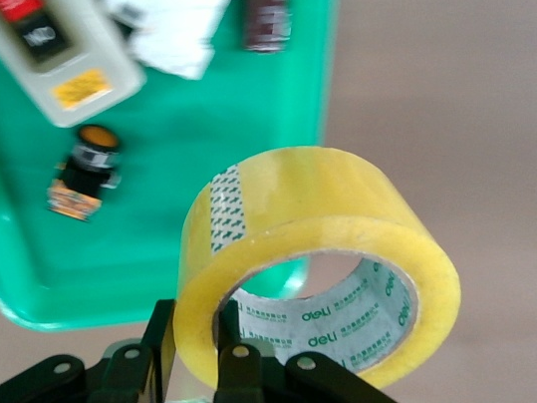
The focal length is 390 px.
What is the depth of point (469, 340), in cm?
48.5
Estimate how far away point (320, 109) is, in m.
0.269
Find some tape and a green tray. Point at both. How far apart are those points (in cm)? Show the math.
Tape: pixel (290, 203), depth: about 12.6 cm
Green tray: pixel (60, 271), depth: about 34.7 cm
Gap across the image: about 18.5 cm
Depth gap = 34.7 - 12.6 = 22.1 cm
Distance = sqrt(gap across the image^2 + depth gap^2) = sqrt(18.5^2 + 22.1^2) = 28.8 cm
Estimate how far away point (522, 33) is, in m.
0.283
